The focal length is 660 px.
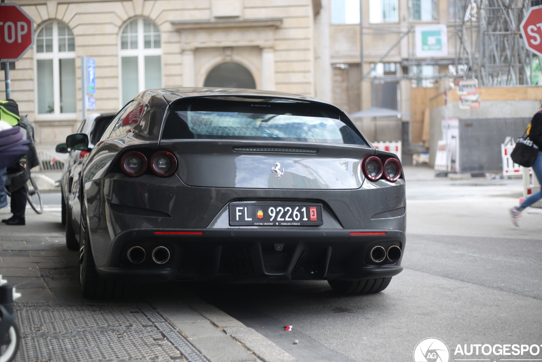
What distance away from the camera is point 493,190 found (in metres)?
17.7

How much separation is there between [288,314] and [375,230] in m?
0.84

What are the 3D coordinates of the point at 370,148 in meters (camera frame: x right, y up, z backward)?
(0.65, 0.21, -4.34)

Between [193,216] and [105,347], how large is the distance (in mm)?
926

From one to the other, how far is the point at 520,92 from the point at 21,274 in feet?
79.0

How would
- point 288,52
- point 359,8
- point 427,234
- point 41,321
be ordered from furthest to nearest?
point 359,8, point 288,52, point 427,234, point 41,321

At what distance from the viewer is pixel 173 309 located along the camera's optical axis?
4255mm

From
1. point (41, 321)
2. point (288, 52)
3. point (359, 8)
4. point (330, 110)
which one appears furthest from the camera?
point (359, 8)

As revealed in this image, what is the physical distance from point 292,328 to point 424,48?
31.3 metres

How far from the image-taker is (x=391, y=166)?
438 cm

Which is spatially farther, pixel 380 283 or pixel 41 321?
pixel 380 283

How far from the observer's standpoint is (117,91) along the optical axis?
26.9m

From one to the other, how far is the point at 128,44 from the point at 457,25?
1743 centimetres

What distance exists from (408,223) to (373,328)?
20.4 feet

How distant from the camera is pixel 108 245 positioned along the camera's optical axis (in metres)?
4.01

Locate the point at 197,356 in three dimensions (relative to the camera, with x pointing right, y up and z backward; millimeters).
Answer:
(-355, -847, -3187)

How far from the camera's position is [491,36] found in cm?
3022

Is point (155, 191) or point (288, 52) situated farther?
point (288, 52)

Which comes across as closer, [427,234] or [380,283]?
[380,283]

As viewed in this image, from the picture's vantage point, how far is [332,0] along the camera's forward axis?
125ft

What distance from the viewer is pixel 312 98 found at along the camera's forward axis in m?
4.84

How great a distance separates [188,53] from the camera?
26.7 meters

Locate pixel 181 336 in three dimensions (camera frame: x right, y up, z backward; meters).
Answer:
(-0.48, -0.84, -3.54)
